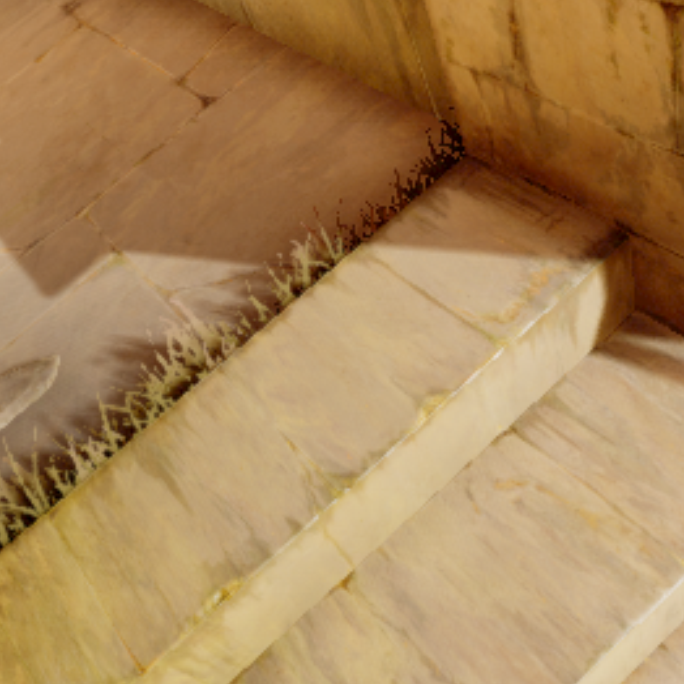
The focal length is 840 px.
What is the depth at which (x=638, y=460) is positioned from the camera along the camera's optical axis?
173cm

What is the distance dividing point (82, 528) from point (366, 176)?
3.93 feet

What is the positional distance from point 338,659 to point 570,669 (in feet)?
1.48

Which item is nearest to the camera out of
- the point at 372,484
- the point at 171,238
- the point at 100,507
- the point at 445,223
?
the point at 372,484

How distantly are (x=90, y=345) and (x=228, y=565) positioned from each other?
932 millimetres

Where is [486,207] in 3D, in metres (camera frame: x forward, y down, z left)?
(1.94, -0.30, -0.33)

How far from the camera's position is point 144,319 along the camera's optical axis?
2.27 metres

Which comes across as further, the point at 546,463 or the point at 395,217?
the point at 395,217

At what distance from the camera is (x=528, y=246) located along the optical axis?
1.83 meters

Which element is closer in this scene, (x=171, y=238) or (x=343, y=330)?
(x=343, y=330)

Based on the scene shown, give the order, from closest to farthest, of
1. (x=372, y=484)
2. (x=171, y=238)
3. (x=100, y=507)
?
(x=372, y=484), (x=100, y=507), (x=171, y=238)

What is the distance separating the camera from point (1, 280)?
2592mm

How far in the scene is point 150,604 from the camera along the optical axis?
1595 millimetres

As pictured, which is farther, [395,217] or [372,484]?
[395,217]

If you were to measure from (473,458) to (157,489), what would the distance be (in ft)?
2.27

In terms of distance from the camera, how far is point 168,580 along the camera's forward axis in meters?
1.61

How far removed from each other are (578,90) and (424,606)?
1037mm

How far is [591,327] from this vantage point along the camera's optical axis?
6.11 ft

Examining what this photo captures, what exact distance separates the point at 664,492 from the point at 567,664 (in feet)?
1.29

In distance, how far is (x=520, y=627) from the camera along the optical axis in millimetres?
1598

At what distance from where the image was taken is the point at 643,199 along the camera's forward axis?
1641mm

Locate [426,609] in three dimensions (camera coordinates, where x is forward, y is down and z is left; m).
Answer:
(1.68, 0.55, -0.17)

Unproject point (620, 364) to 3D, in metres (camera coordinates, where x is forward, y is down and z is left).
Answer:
(1.87, 0.06, -0.61)
